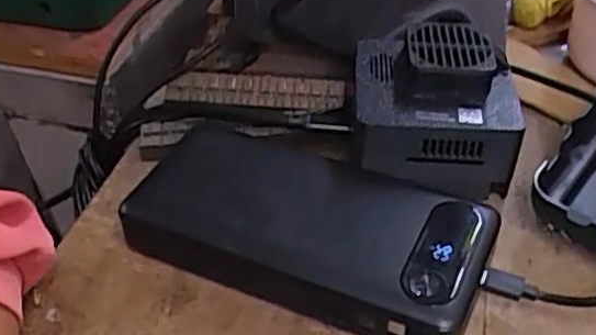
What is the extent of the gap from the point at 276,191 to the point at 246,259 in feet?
0.111

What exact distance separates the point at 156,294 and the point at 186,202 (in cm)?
4.0

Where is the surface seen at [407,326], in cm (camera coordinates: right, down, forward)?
(4.1, 5.9, 27.1)

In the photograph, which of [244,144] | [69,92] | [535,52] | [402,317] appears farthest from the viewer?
[69,92]

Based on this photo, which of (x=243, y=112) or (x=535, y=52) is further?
(x=535, y=52)

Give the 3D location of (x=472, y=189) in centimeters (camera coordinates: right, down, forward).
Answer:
(8.1, 1.0, 33.6)

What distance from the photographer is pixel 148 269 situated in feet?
1.040

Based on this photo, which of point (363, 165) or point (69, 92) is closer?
point (363, 165)

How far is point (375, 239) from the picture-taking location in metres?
0.289

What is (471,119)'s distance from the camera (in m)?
0.316

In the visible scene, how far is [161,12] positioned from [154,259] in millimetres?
263

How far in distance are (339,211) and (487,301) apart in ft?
0.232

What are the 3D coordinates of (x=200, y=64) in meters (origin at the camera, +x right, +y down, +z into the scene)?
(-0.054, -0.057, 0.403)

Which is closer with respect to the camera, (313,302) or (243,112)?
(313,302)

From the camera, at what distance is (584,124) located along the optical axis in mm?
347

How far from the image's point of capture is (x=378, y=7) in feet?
1.261

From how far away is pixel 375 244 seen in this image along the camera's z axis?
28.8 centimetres

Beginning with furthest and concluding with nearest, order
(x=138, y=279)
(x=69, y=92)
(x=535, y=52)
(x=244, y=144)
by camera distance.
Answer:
1. (x=69, y=92)
2. (x=535, y=52)
3. (x=244, y=144)
4. (x=138, y=279)

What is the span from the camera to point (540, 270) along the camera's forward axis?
12.32 inches

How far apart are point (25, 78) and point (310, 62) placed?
234mm

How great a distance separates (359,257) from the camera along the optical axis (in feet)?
0.936

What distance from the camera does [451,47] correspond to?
0.337 metres

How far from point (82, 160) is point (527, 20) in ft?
0.887
